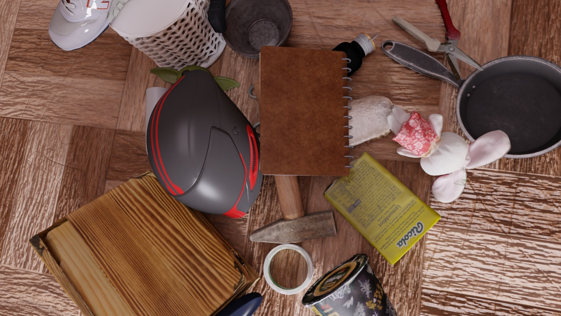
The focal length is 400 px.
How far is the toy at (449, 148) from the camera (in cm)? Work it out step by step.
Edges: (392, 108), (464, 187)
Real size ≈ 18.3 cm
Apparent size = √((464 − 392)² + (187 − 108)²) = 107 px
Depth = focal length × real size / apparent size = 400 × 18.3 / 107 = 68.4 cm
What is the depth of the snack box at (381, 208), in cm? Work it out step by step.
Edges: (350, 163), (423, 235)
Real size ≈ 18.7 cm
Apparent size = √((423 − 350)² + (235 − 163)²) = 103 px
Depth = focal length × real size / apparent size = 400 × 18.7 / 103 = 72.6 cm
